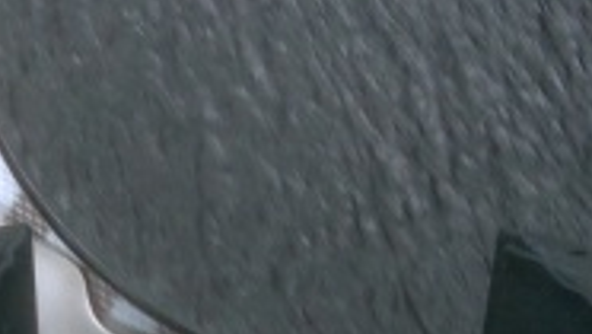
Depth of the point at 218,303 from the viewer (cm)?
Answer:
approximately 13.2 cm
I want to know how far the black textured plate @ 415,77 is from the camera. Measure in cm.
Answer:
approximately 16.0 cm
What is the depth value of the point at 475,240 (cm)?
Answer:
approximately 14.5 cm
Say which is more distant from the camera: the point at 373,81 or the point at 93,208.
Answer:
the point at 373,81
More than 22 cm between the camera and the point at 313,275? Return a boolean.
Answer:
false
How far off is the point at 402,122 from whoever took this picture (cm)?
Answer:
approximately 15.6 cm
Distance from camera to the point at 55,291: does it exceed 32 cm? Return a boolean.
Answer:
false
